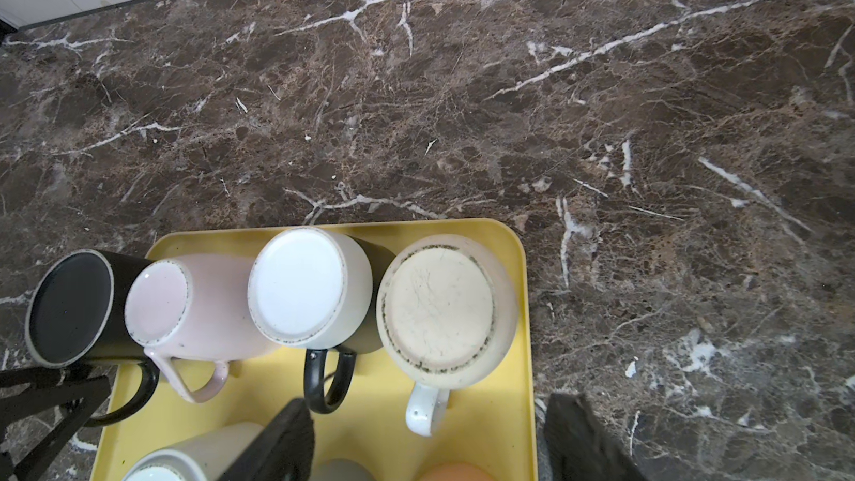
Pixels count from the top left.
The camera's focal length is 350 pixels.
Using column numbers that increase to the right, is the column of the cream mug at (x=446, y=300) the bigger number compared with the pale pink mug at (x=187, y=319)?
yes

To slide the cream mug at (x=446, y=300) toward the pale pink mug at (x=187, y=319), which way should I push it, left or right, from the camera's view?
left

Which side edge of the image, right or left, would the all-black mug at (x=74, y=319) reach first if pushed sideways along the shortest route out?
left

